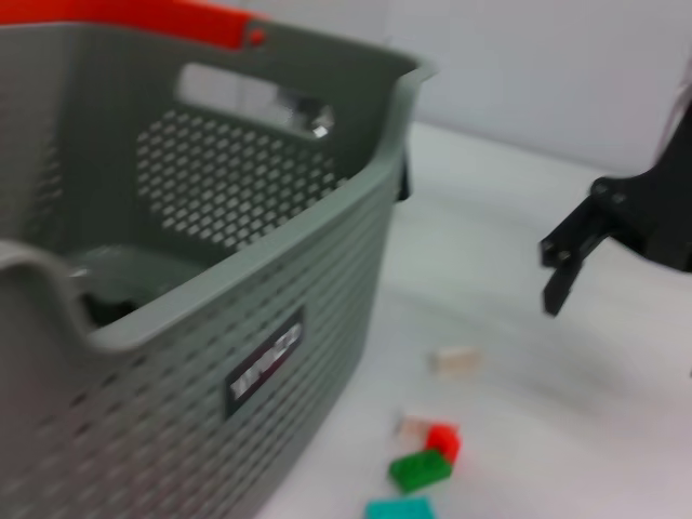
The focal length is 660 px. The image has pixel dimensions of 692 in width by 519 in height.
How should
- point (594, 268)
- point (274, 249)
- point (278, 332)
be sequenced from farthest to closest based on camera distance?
point (594, 268) → point (278, 332) → point (274, 249)

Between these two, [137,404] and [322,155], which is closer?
[137,404]

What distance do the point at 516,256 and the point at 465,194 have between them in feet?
0.472

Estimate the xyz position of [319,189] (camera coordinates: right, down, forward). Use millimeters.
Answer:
(-12, -48, 420)

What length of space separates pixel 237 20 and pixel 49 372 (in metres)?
0.306

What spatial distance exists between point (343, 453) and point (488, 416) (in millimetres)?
99

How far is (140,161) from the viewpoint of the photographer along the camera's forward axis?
466 millimetres

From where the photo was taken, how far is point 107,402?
0.576 feet

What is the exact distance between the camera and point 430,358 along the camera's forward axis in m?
0.444

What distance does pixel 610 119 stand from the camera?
2.802 feet

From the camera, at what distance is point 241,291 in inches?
8.49

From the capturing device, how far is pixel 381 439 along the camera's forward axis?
0.369 m

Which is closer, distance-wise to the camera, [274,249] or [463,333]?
[274,249]

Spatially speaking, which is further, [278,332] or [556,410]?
[556,410]

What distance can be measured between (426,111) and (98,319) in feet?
2.217

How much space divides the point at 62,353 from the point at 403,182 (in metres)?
0.493

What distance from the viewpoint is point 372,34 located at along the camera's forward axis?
91.0 cm

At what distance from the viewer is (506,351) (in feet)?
1.521

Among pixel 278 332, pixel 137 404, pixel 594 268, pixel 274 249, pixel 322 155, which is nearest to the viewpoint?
pixel 137 404

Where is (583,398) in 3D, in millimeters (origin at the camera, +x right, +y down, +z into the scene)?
(158, 87, 431)

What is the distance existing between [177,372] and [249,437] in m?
0.072

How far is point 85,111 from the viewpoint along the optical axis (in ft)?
1.456

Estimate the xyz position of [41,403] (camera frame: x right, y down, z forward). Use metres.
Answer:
(-0.069, 0.033, 0.155)
